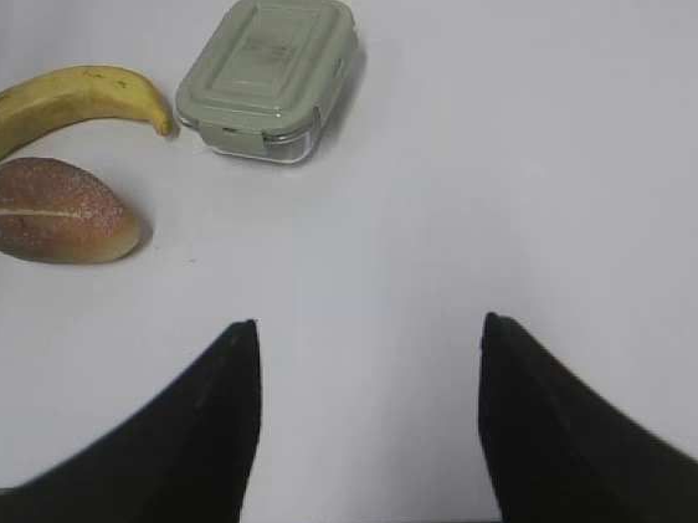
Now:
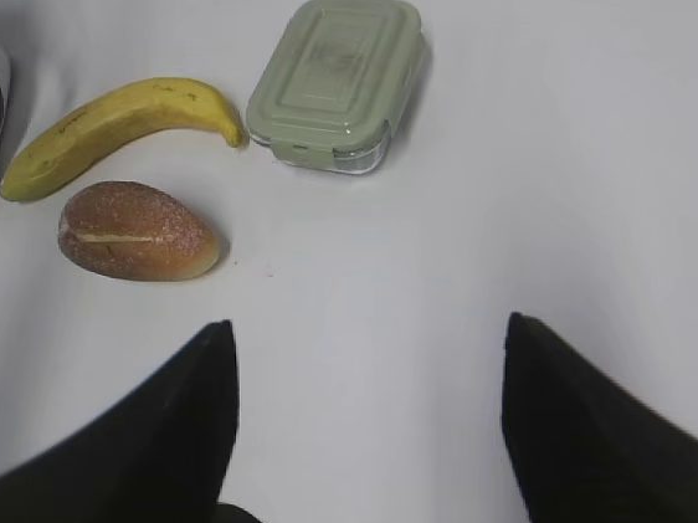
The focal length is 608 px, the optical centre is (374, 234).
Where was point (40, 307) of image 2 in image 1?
out of view
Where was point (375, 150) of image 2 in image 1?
[306, 137]
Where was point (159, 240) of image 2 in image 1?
[76, 216]
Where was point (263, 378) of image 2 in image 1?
[181, 360]
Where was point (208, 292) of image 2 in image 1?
[127, 276]
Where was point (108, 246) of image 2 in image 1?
[21, 219]
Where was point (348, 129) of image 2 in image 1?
[278, 113]
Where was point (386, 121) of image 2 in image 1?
[317, 107]
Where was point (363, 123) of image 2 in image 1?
[293, 108]
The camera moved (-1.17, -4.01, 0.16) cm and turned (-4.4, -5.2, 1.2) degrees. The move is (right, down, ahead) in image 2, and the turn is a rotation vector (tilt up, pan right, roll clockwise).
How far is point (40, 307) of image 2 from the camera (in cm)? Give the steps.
Match in image 1: out of view, so can't triangulate
Estimated depth: about 43.1 cm
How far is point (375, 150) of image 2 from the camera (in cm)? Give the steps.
Match in image 1: (306, 137)
Lens distortion: small
Without the rotation = (306, 137) rotated by (4.4, 5.2, -1.2) degrees = (358, 90)
Shift in y = 90 - 150 = -60 px
Pixels from centre = 90 - 234 = -144 px
Depth = (focal length * move down - pixels from centre * move ahead) / shift = (608 * (-4.01) - (-144) * 0.16) / (-60) = (-2438.08 - (-23.04)) / (-60) = -2415.04 / (-60) = 40.3 cm
